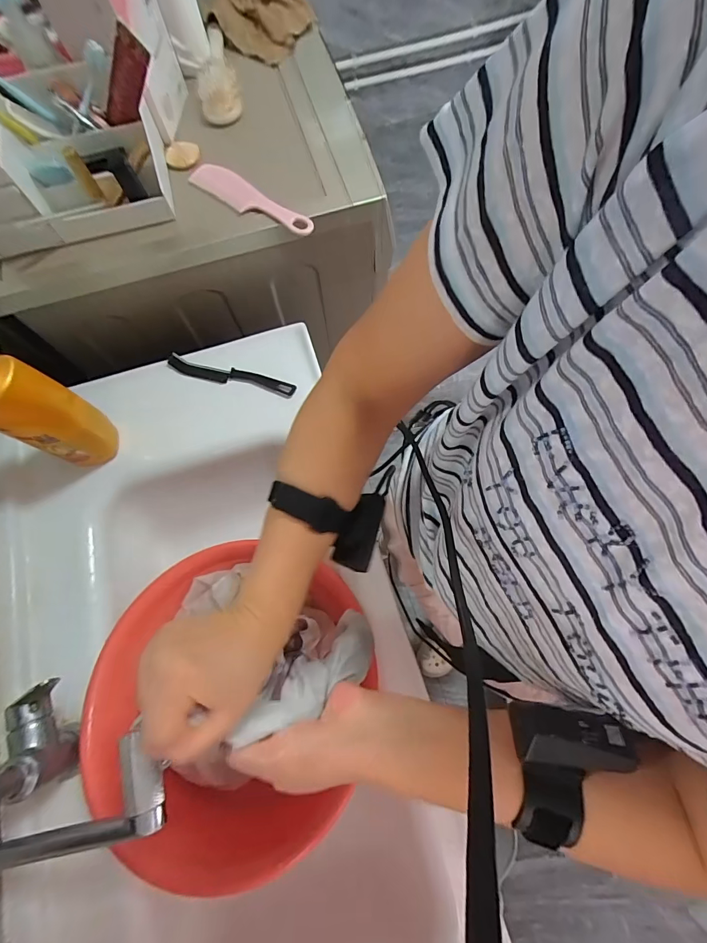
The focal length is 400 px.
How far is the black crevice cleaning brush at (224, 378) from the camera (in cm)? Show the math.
Edge pixels: (167, 361), (295, 392)
Physical span across the line of sight ≈ 20.6 cm
Span in pixels = sqrt((295 - 167)^2 + (392 - 361)^2) = 132 px
Distance from the camera = focal length * physical span / span in pixels = 400 * 20.6 / 132 = 62.4 cm
